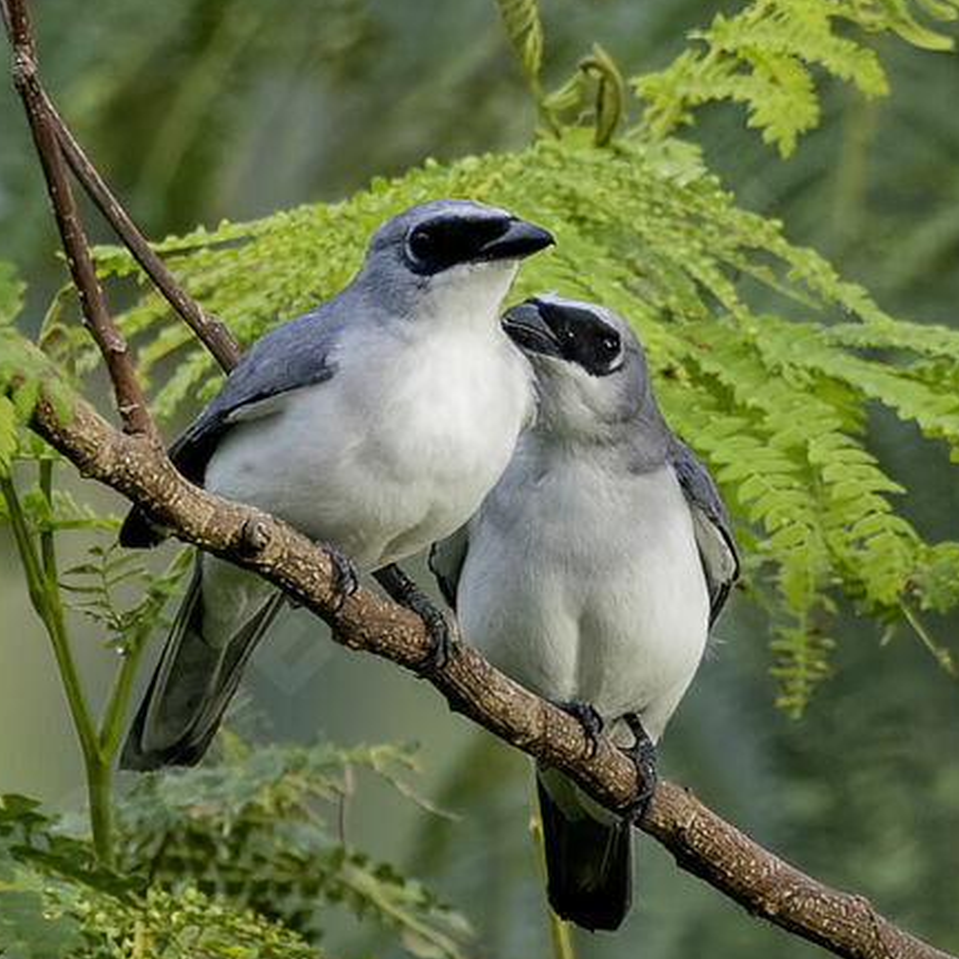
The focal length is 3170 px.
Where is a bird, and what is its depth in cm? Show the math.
Position in the image: (595, 577)
Edges: (581, 301), (599, 928)
Size in the image = √((599 - 581)² + (928 - 301)²) = 627 px
Actual size ≈ 21.8 cm
Depth = focal length · actual size / size in the image = 3170 · 21.8 / 627 = 110.2 cm
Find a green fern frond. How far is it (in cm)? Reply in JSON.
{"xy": [759, 390], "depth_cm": 98.9}
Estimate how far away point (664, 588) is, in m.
1.092
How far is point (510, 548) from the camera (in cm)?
110.4
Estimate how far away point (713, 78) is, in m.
1.052
